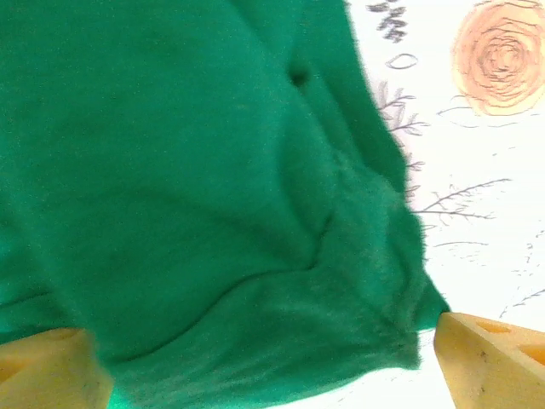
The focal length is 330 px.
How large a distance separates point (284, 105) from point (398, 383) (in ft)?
0.37

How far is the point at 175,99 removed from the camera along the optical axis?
3.11 inches

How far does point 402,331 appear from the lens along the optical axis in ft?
0.31

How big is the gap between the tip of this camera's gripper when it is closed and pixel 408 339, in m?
0.04

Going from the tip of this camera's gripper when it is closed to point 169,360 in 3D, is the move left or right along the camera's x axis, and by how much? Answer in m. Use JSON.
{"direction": "left", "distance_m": 0.026}

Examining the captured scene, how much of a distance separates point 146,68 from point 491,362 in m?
0.10

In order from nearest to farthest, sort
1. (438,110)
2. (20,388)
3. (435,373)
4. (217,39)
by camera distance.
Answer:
(20,388) < (217,39) < (438,110) < (435,373)

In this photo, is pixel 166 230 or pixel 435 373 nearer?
pixel 166 230

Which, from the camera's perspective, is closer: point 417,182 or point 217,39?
point 217,39

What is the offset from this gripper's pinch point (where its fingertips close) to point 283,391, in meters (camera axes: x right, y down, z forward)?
(0.001, 0.015, -0.004)

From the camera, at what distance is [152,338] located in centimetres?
7.8

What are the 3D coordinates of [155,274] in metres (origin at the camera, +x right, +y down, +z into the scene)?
(-0.028, 0.016, 0.078)

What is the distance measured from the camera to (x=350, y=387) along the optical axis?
126 mm

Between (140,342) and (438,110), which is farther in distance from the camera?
(438,110)

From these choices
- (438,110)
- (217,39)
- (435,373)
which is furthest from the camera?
(435,373)

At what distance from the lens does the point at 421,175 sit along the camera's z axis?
112mm

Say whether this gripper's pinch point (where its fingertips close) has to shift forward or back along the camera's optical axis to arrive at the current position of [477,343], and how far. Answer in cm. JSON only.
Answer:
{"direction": "back", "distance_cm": 1.7}

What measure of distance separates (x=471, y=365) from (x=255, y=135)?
76 millimetres

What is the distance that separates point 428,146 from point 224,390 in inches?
3.81

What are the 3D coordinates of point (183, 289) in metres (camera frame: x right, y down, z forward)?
(-0.022, 0.020, 0.079)

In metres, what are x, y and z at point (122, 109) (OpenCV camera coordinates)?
(-0.036, -0.022, 0.077)

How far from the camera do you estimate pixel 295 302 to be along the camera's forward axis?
0.08m

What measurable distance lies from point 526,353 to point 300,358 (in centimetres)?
5.1

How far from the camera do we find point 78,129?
76 mm

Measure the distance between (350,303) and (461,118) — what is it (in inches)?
2.86

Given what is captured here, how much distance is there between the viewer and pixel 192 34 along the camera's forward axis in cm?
8.1

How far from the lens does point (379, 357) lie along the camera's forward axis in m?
0.09
